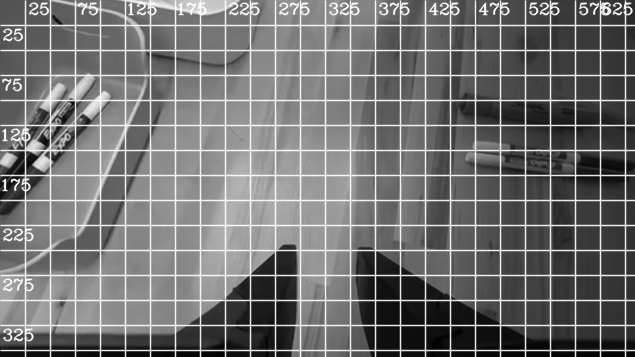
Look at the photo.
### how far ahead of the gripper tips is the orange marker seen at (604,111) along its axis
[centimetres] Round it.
24 centimeters.

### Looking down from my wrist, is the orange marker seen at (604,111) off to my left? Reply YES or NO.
NO.

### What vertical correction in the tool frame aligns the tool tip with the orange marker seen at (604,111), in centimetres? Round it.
2 centimeters up.

